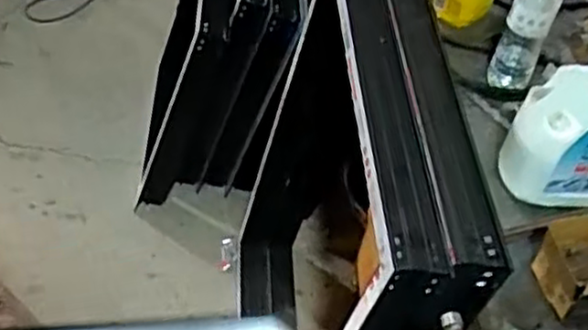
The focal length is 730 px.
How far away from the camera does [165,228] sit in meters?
2.053

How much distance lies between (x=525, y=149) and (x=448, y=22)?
41.2cm

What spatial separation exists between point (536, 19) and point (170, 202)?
123.2cm

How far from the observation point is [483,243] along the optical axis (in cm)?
84.6

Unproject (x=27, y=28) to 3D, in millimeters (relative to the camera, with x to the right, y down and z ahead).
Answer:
(-987, -505, 2662)

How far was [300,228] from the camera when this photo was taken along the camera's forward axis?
205.8 centimetres

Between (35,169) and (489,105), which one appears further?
(35,169)

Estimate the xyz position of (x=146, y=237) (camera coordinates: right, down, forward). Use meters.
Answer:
(-0.419, 0.205, 2.049)

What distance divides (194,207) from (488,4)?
3.475 ft

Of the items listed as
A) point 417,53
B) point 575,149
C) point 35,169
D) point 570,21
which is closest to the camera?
point 575,149

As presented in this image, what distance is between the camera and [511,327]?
87.9cm

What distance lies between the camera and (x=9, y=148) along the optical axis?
218.4cm

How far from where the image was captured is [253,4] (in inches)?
65.99

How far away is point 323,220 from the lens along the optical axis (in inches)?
80.21

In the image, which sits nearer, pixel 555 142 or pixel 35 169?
pixel 555 142

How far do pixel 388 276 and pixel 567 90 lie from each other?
375 mm

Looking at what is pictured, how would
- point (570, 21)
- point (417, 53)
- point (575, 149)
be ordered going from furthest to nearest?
point (570, 21), point (417, 53), point (575, 149)

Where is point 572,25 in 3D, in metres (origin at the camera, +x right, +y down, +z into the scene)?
(0.491, -0.247, 1.346)

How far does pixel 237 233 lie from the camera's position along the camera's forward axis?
6.687ft

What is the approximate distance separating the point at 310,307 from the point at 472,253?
1124mm

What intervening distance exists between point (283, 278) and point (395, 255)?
4.271ft

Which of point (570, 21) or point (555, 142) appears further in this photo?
point (570, 21)

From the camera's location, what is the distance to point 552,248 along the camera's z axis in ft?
3.069
